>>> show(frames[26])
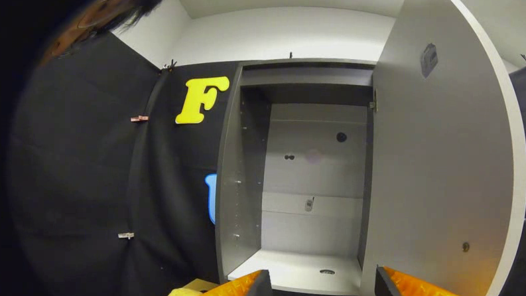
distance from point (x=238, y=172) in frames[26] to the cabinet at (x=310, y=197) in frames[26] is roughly 32.0 cm
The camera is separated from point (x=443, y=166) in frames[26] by 11.7 cm.
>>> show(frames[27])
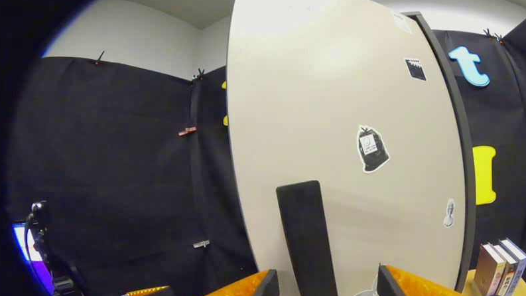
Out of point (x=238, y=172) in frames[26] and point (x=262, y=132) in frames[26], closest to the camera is point (x=238, y=172) in frames[26].
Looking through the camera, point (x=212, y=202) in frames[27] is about 96.6 cm away.
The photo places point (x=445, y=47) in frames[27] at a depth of 71.3 cm.
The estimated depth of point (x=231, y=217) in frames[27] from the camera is 92.9 cm.
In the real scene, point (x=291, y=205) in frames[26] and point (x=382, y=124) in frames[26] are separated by 52.2 cm, point to point.
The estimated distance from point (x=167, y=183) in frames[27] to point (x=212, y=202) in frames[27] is 30.6 cm.
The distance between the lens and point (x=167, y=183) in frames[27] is 104.9 cm.
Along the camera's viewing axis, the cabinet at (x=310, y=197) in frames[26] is 73.9 cm out.
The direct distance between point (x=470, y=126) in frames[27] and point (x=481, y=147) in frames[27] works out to 13.3 cm.
